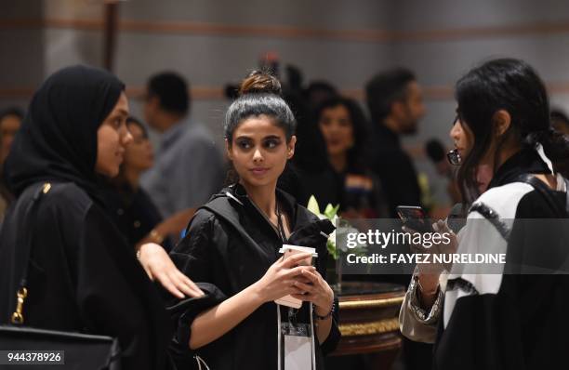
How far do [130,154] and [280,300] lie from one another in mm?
4689

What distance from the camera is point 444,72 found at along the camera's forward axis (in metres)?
14.9

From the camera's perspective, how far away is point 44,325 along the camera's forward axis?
4.32 metres

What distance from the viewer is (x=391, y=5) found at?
1487 cm

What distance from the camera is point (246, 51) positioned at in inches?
532

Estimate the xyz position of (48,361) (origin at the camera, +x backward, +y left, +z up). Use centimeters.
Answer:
(-416, 58, -43)

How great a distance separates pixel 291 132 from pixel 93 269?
1102 millimetres

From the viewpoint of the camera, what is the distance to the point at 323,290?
15.7 ft

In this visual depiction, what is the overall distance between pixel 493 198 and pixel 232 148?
94 cm

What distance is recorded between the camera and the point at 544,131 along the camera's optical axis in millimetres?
4752

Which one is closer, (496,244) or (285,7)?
(496,244)

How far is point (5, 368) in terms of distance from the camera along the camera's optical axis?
422 centimetres

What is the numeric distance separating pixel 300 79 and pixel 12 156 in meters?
5.55

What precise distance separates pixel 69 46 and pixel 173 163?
5.79ft

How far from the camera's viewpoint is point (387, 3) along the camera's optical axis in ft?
48.7

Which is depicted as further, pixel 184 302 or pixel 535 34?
pixel 535 34

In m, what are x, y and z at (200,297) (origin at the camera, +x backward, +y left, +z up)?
(-4.75, 0.24, -0.32)

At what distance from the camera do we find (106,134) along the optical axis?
4798 mm

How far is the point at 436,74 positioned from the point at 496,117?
33.8 ft

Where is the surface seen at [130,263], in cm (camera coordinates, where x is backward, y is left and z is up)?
(-447, 40, -21)

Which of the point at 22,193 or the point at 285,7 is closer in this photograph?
the point at 22,193
